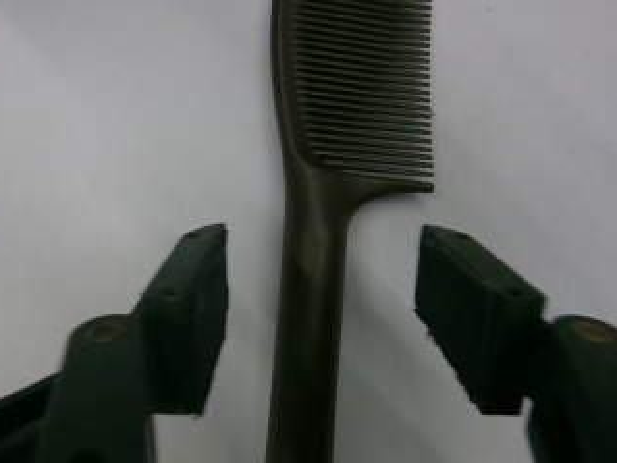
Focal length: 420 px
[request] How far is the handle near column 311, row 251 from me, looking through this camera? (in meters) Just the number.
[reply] 0.118
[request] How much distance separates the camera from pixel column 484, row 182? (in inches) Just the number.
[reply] 5.5
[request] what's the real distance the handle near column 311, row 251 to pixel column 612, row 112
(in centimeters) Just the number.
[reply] 11.5
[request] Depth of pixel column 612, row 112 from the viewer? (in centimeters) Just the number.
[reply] 14.6
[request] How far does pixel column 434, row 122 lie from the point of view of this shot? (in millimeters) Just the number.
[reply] 140
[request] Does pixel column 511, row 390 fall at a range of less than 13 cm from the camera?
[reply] Yes.
